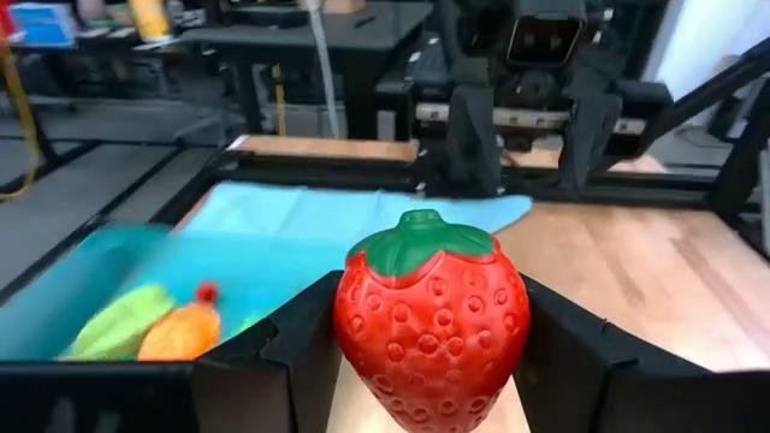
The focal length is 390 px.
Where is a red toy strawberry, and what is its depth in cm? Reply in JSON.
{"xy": [431, 304], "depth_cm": 6.8}
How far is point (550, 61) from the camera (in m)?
0.276
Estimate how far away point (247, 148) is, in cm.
64.2
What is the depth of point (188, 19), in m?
1.818
